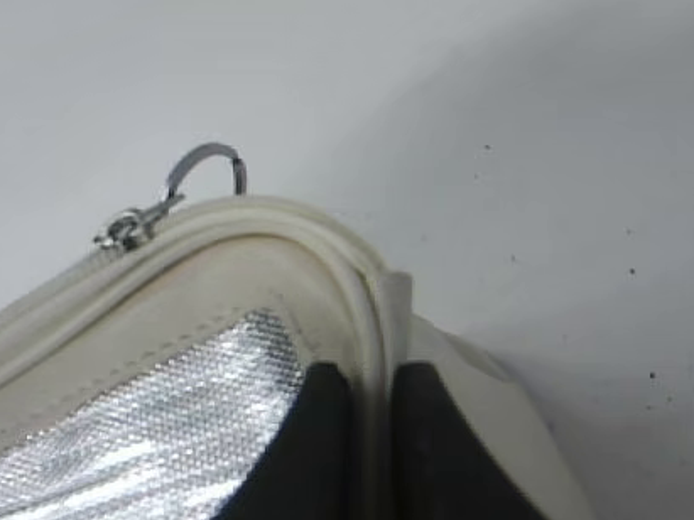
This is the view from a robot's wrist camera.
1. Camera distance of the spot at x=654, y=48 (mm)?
Approximately 209 mm.
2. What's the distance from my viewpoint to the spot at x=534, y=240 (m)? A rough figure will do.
Somewhere near 0.21 m.
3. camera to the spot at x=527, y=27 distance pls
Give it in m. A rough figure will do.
Estimated at 0.23 m.
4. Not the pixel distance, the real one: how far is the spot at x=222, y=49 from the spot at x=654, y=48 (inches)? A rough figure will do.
I get 5 in.
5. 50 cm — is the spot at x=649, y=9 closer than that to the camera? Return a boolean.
True
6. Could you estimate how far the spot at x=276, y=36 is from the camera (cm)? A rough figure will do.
It's 27 cm away.
